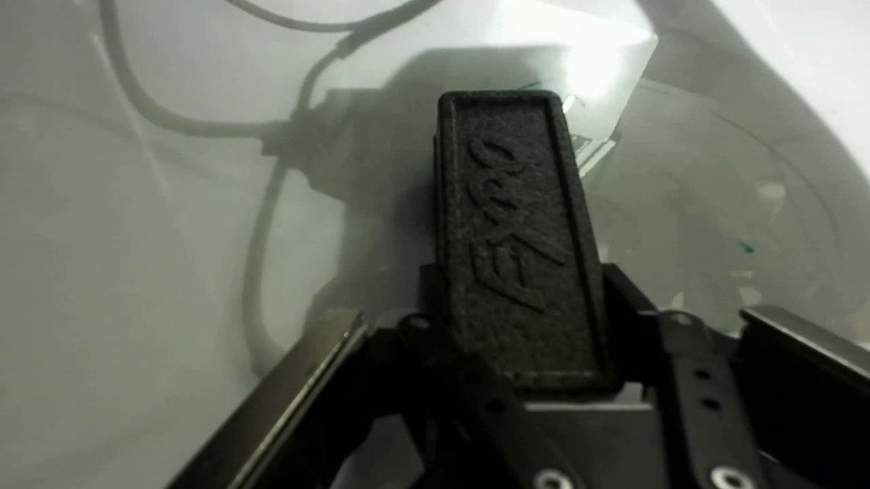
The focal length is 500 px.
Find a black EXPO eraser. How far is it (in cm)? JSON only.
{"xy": [513, 238], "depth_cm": 15.2}
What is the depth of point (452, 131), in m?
0.170
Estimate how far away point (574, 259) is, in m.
0.150
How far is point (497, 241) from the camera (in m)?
0.149
